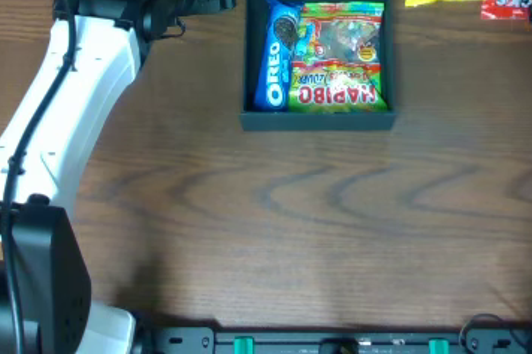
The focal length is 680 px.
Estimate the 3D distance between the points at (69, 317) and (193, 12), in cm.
37.1
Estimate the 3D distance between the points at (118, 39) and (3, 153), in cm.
12.8
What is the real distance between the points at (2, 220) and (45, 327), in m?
0.075
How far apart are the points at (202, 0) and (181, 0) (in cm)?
4.4
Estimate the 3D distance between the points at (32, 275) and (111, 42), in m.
0.190
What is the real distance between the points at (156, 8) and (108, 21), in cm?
5.2
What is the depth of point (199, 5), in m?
0.743
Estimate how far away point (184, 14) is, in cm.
75.0
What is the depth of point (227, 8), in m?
0.759
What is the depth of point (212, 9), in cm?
74.1
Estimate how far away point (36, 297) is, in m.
0.429
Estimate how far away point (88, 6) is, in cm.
56.2
